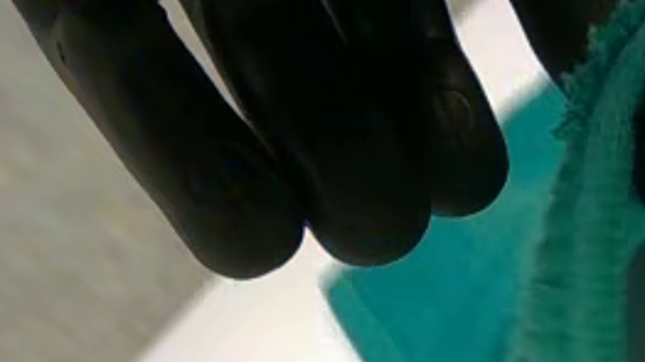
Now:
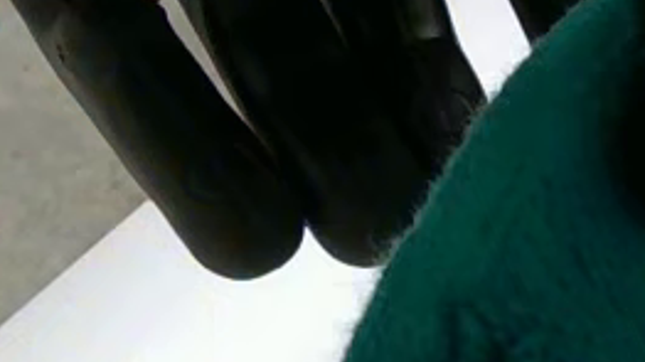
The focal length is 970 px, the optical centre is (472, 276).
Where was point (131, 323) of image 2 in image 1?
out of view
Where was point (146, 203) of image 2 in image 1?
[157, 344]
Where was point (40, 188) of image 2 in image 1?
[58, 343]
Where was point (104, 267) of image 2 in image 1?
out of view
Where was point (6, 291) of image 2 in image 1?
out of view
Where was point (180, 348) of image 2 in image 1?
out of view
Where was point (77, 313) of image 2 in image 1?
out of view
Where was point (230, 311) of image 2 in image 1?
out of view
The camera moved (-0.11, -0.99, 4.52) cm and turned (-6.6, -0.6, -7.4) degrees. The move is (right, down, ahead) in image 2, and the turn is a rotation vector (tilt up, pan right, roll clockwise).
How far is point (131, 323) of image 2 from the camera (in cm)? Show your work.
Match in image 1: out of view, so can't triangulate
Depth by eye ≈ 46.2 cm
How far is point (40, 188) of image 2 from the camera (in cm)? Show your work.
Match in image 1: (58, 343)
Lens distortion: small
Corrected for the turn = (58, 343) rotated by (6.6, 0.6, 7.4) degrees = (71, 178)
Disparity in x = 71 - 40 = 31 px
Pixels from centre = 71 - 472 = -401 px
Depth = (focal length * move right - pixels from centre * move ahead) / disparity = (970 * (-0.11) - (-401) * 4.52) / 31 = (-106.7 - (-1812.52)) / 31 = 1705.82 / 31 = 55.0 cm
